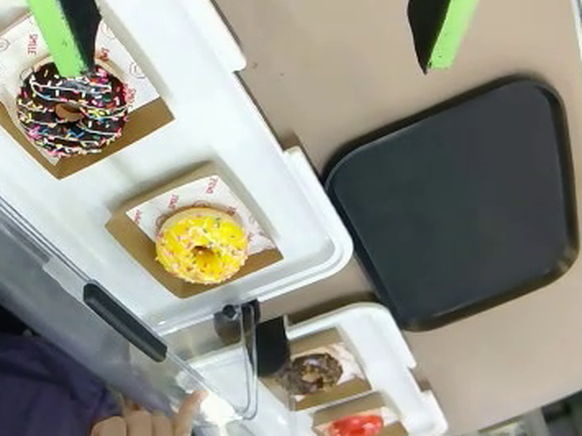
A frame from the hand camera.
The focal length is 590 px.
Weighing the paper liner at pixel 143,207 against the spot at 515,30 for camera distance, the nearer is the spot at 515,30.
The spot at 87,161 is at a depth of 49.4 cm.
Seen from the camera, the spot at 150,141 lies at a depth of 52.4 cm.
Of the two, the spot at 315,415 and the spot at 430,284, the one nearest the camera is the spot at 430,284.
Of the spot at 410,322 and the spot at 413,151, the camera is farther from the spot at 410,322.
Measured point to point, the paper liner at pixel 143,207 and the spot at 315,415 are 50.6 cm apart.
